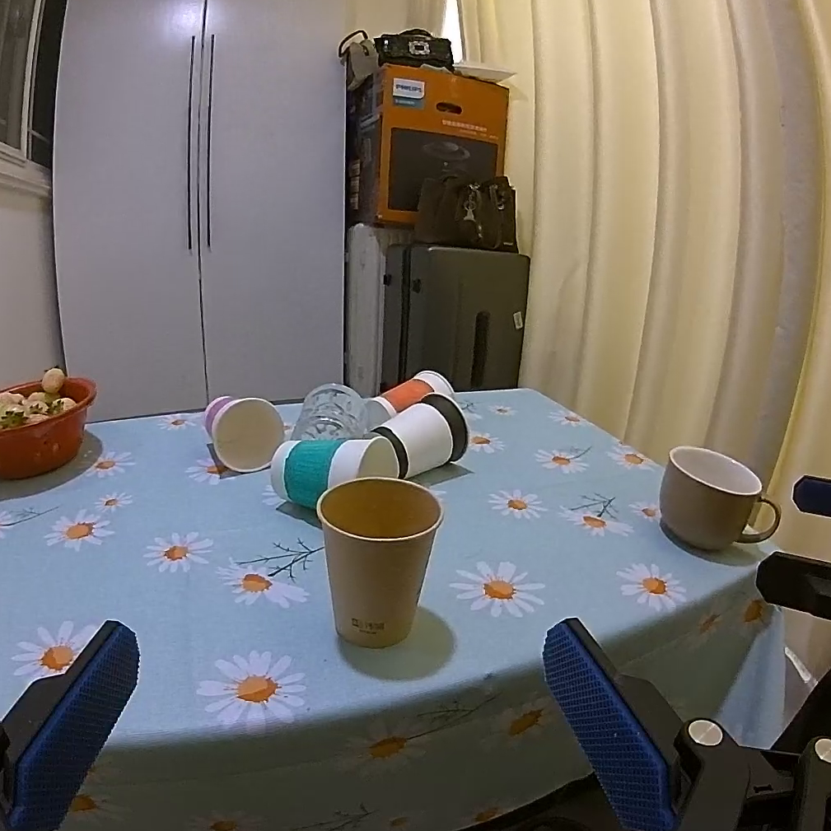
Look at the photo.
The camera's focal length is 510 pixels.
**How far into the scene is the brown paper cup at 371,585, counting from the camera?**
The depth is 274 mm.

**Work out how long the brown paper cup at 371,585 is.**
102 mm.

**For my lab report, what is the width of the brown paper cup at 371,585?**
Close to 58 mm.

